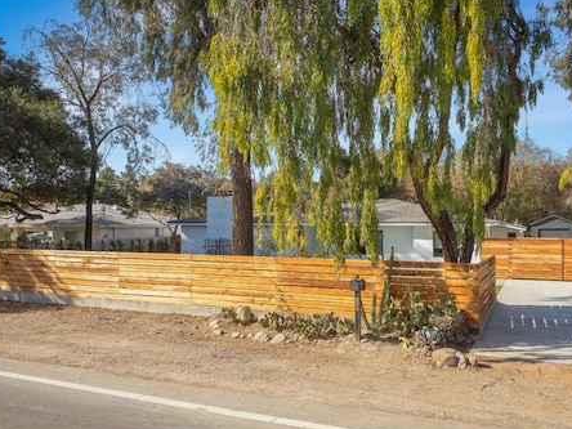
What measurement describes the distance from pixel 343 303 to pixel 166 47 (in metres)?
8.04

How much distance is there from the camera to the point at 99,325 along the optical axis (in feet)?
35.3

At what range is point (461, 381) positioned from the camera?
673 centimetres

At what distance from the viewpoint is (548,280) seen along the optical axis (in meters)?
18.8

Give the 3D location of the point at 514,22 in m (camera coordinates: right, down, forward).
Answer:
(3.94, -3.30, 9.17)

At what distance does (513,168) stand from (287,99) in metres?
35.0

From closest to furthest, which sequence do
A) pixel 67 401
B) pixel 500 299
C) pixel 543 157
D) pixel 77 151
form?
pixel 67 401 < pixel 500 299 < pixel 77 151 < pixel 543 157

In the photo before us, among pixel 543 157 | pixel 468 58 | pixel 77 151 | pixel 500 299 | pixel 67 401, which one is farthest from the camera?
pixel 543 157

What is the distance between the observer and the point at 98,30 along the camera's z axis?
1599 cm

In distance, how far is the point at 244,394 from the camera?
20.5 feet

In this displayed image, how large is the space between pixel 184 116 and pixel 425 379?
1011 centimetres

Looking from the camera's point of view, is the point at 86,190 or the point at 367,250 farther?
the point at 86,190

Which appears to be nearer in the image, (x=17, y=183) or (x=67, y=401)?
(x=67, y=401)

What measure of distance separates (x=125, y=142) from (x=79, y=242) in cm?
1045

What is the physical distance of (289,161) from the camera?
829cm

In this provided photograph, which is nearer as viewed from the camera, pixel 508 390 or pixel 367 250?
pixel 508 390

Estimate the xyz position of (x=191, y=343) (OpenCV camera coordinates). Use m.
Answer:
(-1.58, 2.17, 9.18)

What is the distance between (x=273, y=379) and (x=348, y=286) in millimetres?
3305

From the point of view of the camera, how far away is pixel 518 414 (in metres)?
5.48

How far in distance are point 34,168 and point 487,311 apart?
16.1 metres

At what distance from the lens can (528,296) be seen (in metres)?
14.8

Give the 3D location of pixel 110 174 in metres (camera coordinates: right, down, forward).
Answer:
(-14.60, -3.31, 46.26)

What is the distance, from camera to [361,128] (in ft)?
27.5
